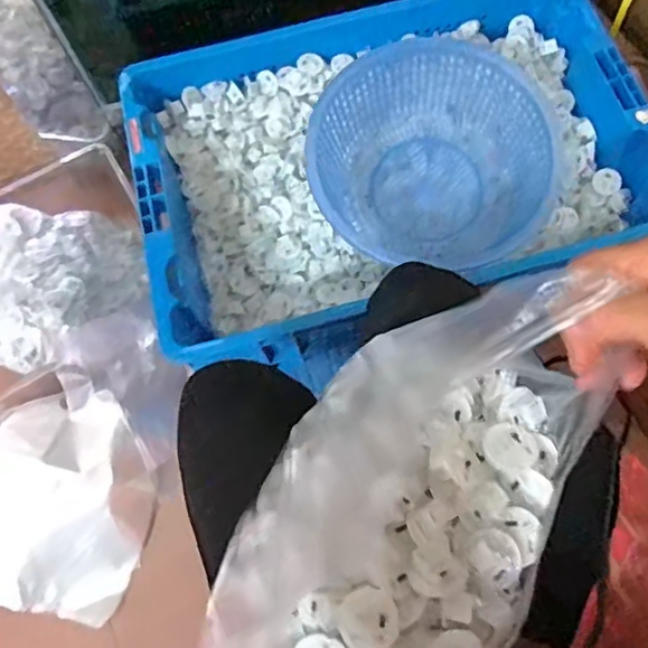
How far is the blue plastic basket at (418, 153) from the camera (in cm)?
76.0
